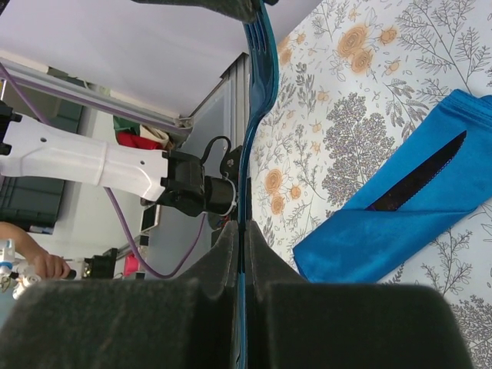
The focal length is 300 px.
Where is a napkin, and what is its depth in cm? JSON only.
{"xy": [359, 245], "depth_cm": 30.1}
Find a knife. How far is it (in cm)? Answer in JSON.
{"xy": [424, 173], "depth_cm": 27.6}
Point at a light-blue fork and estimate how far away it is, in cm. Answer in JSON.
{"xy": [264, 76], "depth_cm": 9.5}
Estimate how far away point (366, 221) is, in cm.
29.9
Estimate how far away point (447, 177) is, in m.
0.257
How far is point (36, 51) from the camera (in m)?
0.613
